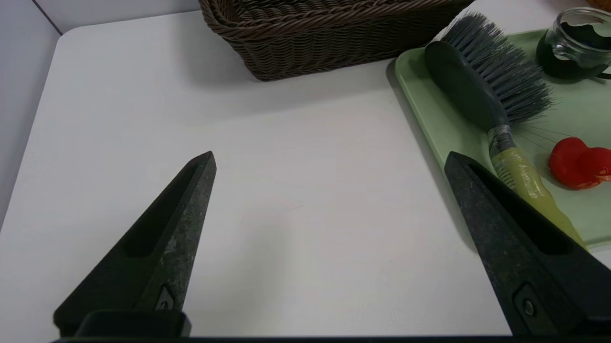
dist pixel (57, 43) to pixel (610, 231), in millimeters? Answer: About 676 millimeters
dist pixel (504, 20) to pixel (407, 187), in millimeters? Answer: About 316 millimeters
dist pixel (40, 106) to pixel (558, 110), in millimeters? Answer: About 603 millimeters
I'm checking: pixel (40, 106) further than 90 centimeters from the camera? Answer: No
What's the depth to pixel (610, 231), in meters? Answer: About 0.272 meters
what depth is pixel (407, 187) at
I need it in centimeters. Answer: About 30.2 centimeters
